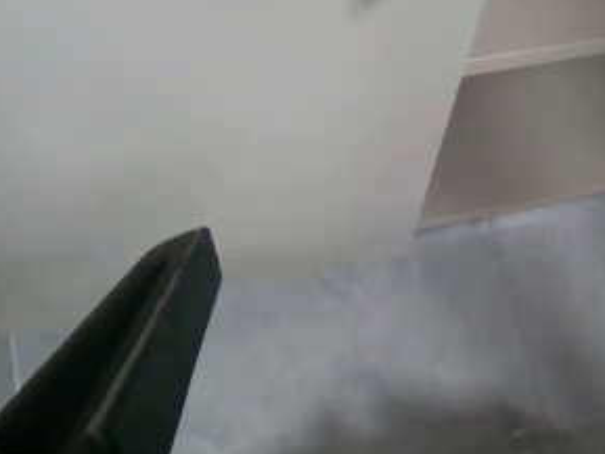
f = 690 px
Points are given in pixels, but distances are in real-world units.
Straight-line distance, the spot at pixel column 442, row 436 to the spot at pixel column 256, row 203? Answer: 389 mm
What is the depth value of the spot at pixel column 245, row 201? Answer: 496 mm
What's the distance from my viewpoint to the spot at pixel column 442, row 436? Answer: 737 mm
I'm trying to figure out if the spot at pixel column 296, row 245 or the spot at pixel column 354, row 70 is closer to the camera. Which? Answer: the spot at pixel column 354, row 70
